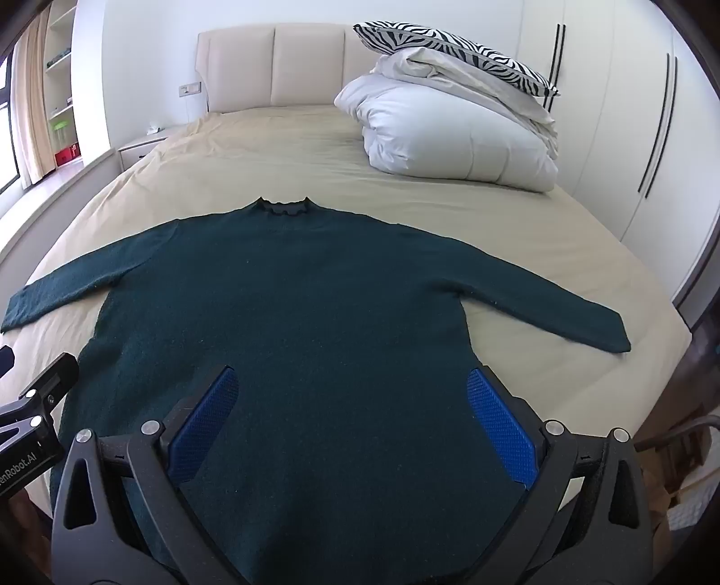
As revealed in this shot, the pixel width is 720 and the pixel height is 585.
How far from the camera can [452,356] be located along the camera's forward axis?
23.6 centimetres

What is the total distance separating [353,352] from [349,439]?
0.267 ft

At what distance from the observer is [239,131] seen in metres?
0.909

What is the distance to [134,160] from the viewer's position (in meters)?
1.233

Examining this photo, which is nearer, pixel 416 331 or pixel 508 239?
pixel 416 331

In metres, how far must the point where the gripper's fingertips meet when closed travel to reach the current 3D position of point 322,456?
0.092

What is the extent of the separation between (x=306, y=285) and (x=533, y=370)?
28.6 cm

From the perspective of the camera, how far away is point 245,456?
0.508 feet

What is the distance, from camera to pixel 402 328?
0.265 meters

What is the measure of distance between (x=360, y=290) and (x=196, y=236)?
0.839 feet

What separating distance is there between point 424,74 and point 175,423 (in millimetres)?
758

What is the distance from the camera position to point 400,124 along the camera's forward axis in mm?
537

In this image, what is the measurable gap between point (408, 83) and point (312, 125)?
0.563 m

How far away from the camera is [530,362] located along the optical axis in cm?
26.7

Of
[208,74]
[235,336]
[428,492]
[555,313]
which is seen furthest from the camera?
[208,74]

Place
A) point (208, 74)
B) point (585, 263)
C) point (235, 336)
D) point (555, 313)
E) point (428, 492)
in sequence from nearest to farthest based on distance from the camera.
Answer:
point (428, 492)
point (235, 336)
point (555, 313)
point (585, 263)
point (208, 74)

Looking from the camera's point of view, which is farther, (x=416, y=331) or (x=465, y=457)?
(x=416, y=331)

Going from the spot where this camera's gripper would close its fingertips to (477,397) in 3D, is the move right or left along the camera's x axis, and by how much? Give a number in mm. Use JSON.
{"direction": "right", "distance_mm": 50}

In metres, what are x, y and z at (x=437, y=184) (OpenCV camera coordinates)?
(0.208, -0.236, 0.602)

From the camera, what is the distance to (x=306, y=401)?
0.196 metres

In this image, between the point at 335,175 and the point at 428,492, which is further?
the point at 335,175

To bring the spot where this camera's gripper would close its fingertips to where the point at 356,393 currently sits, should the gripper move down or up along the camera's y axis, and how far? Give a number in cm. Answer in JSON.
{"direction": "down", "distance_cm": 4.9}

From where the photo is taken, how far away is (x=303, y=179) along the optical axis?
21.90 inches

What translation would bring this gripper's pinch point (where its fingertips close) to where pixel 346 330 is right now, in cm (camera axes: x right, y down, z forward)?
(-0.5, 0.8, 12.8)

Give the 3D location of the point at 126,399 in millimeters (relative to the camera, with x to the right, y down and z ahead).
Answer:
(-180, 93, 152)

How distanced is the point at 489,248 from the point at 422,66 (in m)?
0.475

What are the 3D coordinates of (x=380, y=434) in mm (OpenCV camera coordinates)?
(22, 110, 178)
